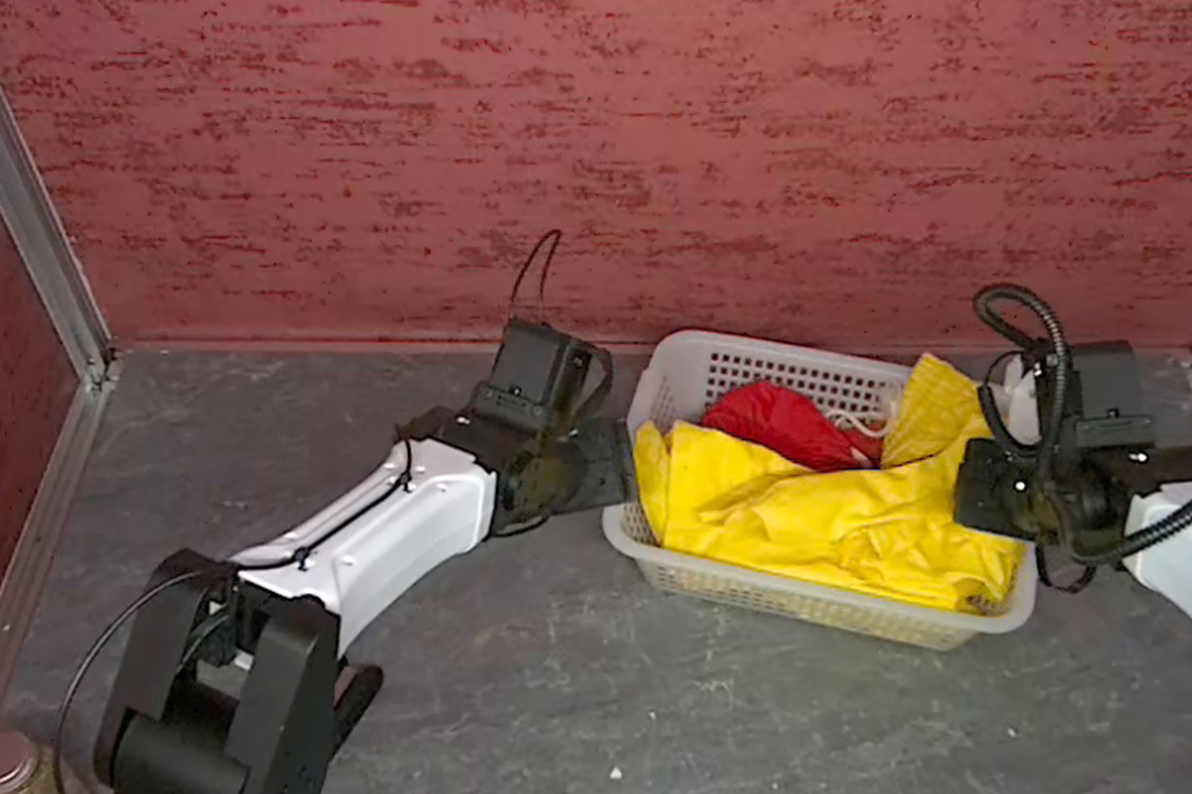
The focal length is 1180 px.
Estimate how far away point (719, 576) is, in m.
0.97
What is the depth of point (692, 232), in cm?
114.6
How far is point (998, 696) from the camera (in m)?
0.99
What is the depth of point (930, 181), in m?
1.10
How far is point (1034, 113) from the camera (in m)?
1.06
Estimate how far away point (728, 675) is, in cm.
100.1
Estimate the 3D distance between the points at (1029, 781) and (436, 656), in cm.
49.6
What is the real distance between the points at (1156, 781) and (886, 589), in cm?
26.9
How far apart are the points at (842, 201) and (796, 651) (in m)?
0.43
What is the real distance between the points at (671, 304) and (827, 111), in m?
0.26
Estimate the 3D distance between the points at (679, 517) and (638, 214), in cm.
32.0
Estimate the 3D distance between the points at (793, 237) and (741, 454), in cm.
27.9
